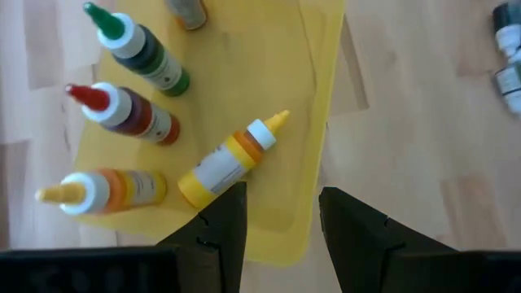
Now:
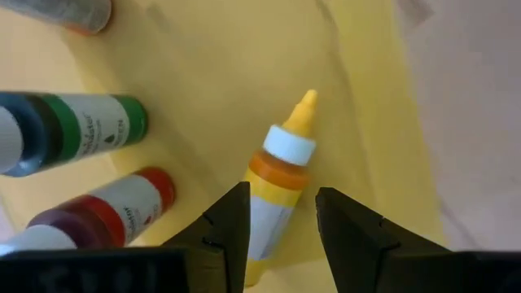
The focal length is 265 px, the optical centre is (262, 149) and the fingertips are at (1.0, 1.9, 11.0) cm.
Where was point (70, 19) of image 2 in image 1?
[183, 16]
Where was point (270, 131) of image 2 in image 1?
[255, 121]
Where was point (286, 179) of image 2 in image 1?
[253, 151]
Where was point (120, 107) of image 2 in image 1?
[180, 70]
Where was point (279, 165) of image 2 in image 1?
[253, 142]
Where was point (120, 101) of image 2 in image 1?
[181, 68]
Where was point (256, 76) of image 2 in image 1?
[262, 91]
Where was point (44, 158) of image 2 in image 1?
[138, 64]
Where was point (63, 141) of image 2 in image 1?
[151, 63]
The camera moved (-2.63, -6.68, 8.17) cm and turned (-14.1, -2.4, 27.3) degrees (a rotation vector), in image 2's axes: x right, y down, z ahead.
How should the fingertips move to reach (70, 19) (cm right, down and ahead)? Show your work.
In image 1: (183, 16)
Lens distortion: small
Corrected for the turn = (183, 16) rotated by (14.1, 2.4, -27.3) degrees = (109, -13)
Disparity in x = 109 - 70 = 39 px
Pixels from centre = 109 - 262 = -153 px
Depth = (focal length * move right - pixels from centre * move ahead) / disparity = (265 * (-2.63) - (-153) * 8.17) / 39 = (-696.95 - (-1250.01)) / 39 = 553.06 / 39 = 14.2 cm
Right of the camera ~ -10.5 cm
Down from the camera ~ -7.1 cm
Offset = (right, down, depth) - fingertips = (-10.5, -7.1, 14.2) - (1.0, 1.9, 11.0) = (-11.5, -9.0, 3.2) cm
Would closing now pinch that exact spot? no
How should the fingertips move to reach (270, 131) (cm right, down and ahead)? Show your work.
In image 1: (255, 121)
Lens distortion: small
Corrected for the turn = (255, 121) rotated by (14.1, 2.4, -27.3) degrees = (237, 59)
Disparity in y = 59 - 131 = -72 px
Pixels from centre = 59 - 149 = -90 px
Depth = (focal length * move down - pixels from centre * move ahead) / disparity = (265 * (-6.68) - (-90) * 8.17) / (-72) = (-1770.2 - (-735.3)) / (-72) = -1034.9 / (-72) = 14.4 cm
Right of the camera = (x - centre x) * depth / focal length = (270 - 262) * 14.4 / 265 = 0.4 cm
Down from the camera = (y - centre y) * depth / focal length = (131 - 149) * 14.4 / 265 = -1.0 cm
Offset = (right, down, depth) - fingertips = (0.4, -1.0, 14.4) - (1.0, 1.9, 11.0) = (-0.6, -2.9, 3.4) cm
Would closing now pinch that exact spot? no
